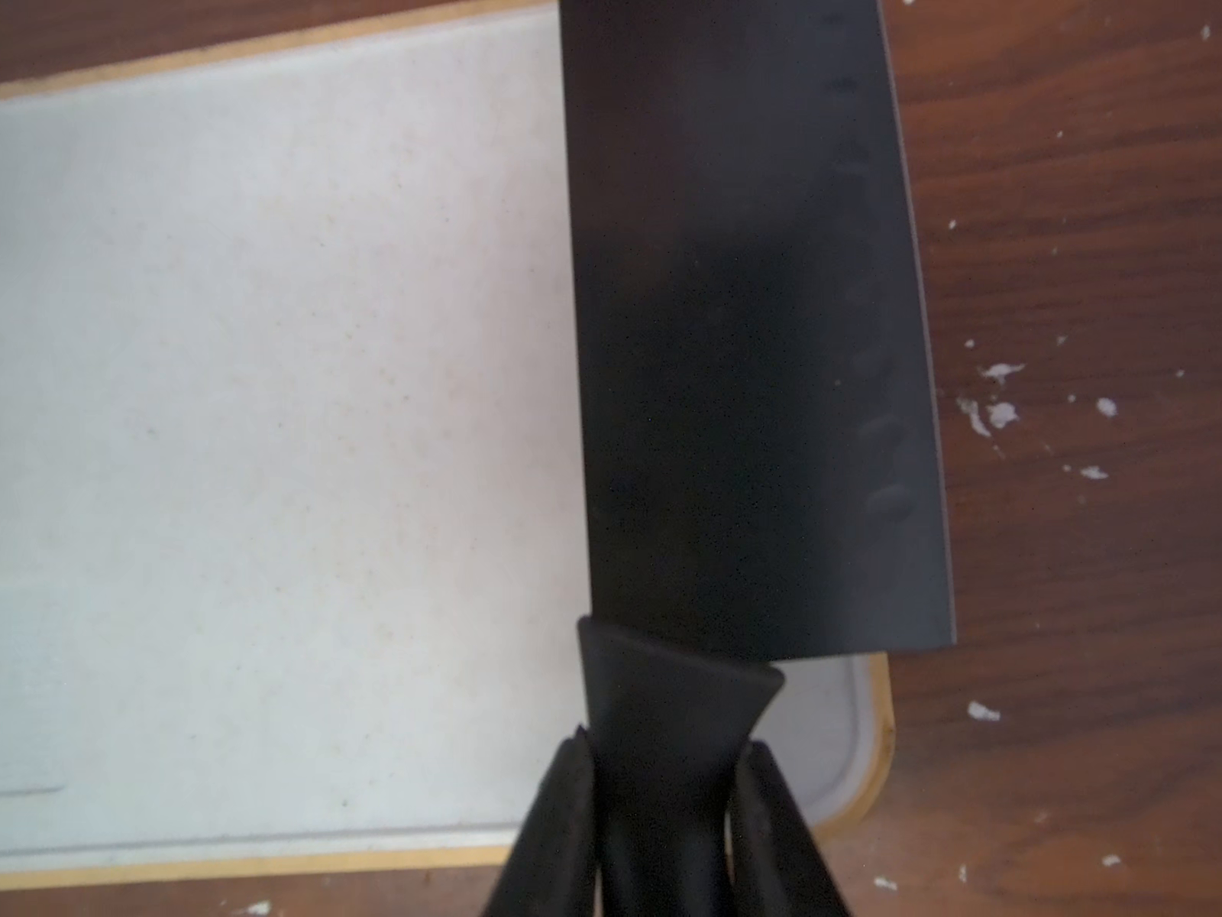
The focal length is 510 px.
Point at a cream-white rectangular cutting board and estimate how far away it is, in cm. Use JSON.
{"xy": [249, 397], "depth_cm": 14.1}
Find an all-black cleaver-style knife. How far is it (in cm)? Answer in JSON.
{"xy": [748, 317], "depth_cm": 10.3}
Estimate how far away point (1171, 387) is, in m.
0.125
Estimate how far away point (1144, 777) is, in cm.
11.9
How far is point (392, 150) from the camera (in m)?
0.143
